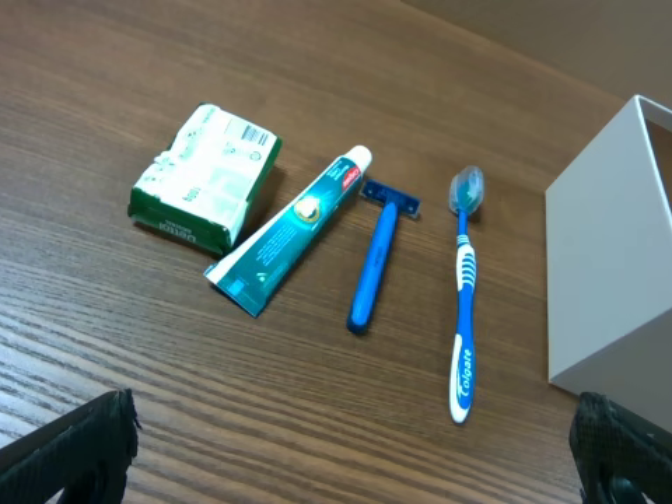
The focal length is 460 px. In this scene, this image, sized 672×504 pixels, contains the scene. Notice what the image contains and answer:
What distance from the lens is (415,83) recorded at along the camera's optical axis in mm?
431

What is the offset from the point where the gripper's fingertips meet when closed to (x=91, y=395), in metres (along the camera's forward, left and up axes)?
(0.100, 0.107, -0.027)

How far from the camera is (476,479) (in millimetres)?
219

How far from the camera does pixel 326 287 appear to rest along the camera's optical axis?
0.861 feet

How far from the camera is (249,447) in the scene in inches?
7.90

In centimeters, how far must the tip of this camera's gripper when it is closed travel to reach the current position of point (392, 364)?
15.4

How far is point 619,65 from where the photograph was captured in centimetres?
54.0

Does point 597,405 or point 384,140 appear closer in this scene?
point 597,405

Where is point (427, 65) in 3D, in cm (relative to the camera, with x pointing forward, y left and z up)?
(46.1, -9.4, 19.1)

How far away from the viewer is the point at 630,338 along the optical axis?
21.5 cm

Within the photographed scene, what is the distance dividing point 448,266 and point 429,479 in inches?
5.28

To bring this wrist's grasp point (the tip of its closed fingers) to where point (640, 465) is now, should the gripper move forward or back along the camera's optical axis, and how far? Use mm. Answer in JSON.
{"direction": "back", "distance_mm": 25}

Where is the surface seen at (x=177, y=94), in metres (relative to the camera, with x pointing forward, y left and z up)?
(0.325, 0.111, 0.111)

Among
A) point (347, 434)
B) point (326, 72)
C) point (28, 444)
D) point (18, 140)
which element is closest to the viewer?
point (28, 444)

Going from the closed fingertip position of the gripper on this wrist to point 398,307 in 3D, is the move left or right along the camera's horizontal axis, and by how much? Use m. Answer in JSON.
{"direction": "right", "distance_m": 0.034}

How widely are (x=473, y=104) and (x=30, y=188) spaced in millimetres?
373

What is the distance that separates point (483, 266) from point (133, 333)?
218mm

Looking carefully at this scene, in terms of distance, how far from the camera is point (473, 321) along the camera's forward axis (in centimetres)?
27.8

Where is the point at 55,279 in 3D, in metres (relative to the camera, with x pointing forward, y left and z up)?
(0.221, 0.133, -0.013)

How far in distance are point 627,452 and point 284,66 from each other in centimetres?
37.6

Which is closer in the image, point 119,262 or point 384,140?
point 119,262

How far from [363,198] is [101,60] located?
0.207m

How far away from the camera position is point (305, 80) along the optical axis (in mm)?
380

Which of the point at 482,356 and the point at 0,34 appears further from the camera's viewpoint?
the point at 0,34

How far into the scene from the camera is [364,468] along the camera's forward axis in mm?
208

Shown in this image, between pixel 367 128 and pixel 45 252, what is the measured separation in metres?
0.239

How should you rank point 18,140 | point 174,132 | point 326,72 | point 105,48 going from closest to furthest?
point 18,140, point 174,132, point 105,48, point 326,72
